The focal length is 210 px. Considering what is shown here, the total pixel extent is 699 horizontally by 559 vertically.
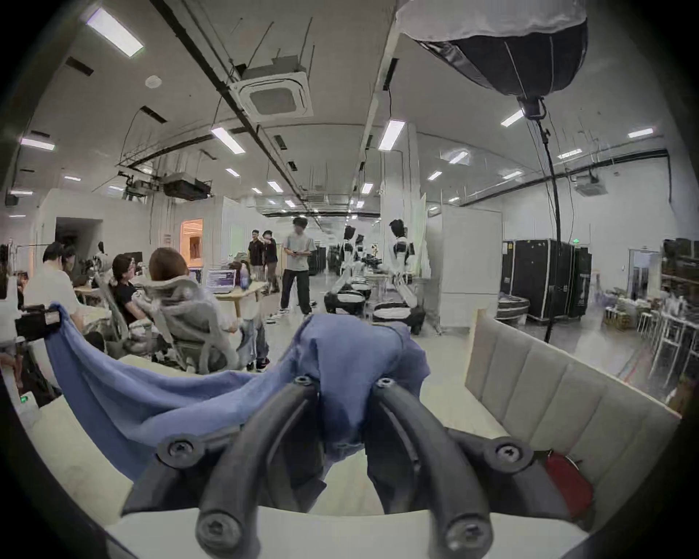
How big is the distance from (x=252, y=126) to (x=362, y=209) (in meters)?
4.858

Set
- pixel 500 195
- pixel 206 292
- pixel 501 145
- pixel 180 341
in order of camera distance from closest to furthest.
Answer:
pixel 206 292
pixel 180 341
pixel 501 145
pixel 500 195

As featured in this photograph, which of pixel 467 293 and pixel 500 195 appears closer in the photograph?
pixel 467 293

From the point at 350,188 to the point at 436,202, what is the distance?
3.228m

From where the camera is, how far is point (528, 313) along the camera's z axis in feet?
9.208

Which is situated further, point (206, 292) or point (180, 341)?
point (180, 341)

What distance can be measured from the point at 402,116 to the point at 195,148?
6.407 m

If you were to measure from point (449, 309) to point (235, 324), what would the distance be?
8.766ft

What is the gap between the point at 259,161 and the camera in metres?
5.771

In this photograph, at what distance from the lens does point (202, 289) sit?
747 millimetres

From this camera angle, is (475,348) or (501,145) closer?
(475,348)

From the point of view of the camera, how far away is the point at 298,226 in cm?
339.9

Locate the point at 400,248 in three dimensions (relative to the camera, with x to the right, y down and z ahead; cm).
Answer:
(64.4, -39.5, 256.1)

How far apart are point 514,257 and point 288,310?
14.747ft

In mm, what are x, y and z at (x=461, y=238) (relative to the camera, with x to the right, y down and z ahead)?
(1544, -568, 2551)

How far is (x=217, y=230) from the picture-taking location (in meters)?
5.708

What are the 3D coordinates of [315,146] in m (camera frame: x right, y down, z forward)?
(-1.115, -4.383, 5.835)

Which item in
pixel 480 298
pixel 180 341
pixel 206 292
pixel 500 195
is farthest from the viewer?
pixel 500 195

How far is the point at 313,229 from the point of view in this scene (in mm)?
7451

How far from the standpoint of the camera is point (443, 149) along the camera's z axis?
5.467m

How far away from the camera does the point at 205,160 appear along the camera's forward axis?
17.016 feet

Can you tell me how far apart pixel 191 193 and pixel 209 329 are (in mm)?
6771

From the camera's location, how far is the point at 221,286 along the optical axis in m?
1.723
